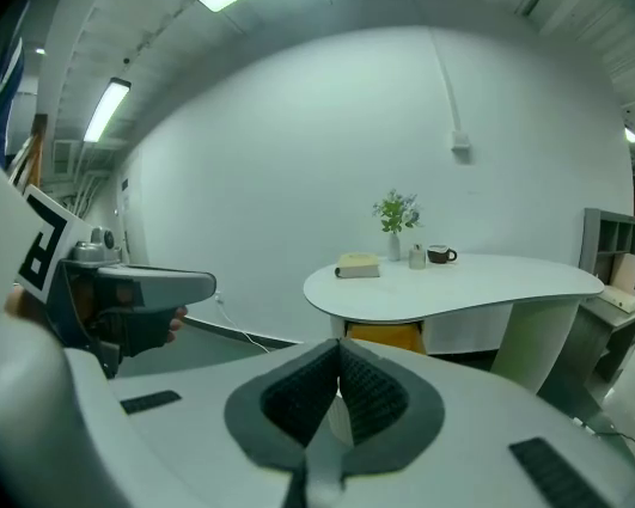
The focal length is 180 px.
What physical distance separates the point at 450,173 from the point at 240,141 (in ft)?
4.229

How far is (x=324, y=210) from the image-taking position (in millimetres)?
984

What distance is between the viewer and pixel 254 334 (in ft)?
4.534

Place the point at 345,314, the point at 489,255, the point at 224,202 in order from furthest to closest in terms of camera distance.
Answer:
the point at 224,202, the point at 489,255, the point at 345,314

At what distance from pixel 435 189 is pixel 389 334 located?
2.413ft

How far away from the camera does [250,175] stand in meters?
1.096

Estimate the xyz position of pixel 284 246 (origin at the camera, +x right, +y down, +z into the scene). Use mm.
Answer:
(-208, -44, 1116)

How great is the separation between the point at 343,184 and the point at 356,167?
4.45 inches

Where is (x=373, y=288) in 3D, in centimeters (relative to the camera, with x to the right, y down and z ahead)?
(17.2, 10.8, 53.4)

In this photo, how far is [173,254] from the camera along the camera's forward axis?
60.81 inches

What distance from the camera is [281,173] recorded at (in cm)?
102.4

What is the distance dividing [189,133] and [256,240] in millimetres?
1173

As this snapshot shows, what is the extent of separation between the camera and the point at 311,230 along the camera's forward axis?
1.034 metres

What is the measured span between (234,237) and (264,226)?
273 mm

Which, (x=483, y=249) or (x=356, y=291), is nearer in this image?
(x=356, y=291)

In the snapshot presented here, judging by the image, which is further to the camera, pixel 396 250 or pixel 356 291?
pixel 396 250

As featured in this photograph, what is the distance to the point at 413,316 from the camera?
361 mm

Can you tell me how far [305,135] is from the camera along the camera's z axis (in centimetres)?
92.9

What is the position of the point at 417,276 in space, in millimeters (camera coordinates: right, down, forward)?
(352, 82, 576)

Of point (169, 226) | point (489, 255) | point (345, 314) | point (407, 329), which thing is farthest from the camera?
point (169, 226)

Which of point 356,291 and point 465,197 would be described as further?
point 465,197

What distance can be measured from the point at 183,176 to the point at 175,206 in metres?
0.287

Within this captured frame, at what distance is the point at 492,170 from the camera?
63.8 cm
